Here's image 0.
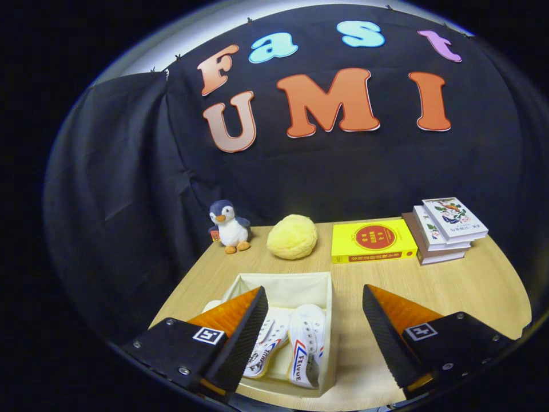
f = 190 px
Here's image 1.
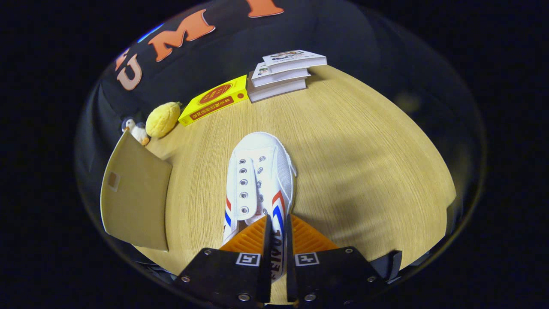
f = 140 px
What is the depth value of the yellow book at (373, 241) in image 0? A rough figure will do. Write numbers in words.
forty-nine centimetres

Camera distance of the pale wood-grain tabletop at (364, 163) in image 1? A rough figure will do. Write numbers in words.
seventeen centimetres

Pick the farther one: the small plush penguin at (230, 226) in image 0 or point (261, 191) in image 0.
point (261, 191) in image 0

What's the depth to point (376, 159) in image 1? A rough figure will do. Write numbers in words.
sixteen centimetres

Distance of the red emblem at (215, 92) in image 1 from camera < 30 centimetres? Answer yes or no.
no

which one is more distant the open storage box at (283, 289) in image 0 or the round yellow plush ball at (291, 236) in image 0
the round yellow plush ball

